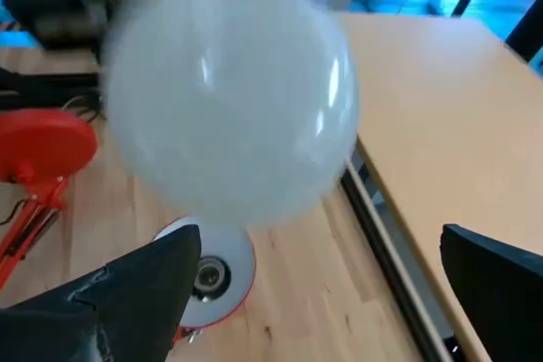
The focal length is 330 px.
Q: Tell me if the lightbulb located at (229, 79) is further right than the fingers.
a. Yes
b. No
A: b.
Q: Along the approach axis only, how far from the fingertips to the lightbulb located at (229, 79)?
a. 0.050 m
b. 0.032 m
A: b.
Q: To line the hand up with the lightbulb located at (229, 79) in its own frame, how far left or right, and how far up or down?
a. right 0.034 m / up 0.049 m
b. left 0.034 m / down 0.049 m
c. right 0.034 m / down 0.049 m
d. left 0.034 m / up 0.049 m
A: d.
